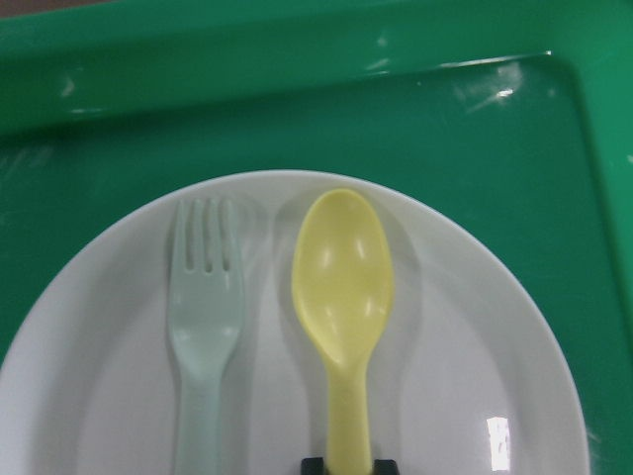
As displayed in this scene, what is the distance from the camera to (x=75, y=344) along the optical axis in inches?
5.99

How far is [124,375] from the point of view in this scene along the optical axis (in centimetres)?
15.5

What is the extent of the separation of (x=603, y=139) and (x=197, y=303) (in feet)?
0.52

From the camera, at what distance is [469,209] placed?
0.17m

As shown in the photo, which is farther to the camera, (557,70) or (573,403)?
(557,70)

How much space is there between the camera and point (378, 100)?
0.558ft

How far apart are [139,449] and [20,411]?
39mm

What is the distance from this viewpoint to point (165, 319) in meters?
0.16

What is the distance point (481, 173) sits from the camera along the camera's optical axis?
0.17 metres

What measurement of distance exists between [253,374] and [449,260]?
0.08 m

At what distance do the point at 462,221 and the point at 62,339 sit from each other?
0.14m

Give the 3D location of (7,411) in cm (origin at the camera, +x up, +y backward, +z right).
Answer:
(-5.3, -14.2, -9.6)

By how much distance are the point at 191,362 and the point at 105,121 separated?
0.302ft

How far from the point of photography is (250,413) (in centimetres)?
15.5

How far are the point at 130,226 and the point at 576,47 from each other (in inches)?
6.67

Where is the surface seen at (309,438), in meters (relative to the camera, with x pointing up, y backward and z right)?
(-0.066, -0.153, -0.003)

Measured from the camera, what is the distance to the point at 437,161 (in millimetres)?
169

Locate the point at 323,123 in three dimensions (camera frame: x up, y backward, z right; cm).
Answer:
(4.3, -16.9, 0.3)

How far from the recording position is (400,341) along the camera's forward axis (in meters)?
0.16
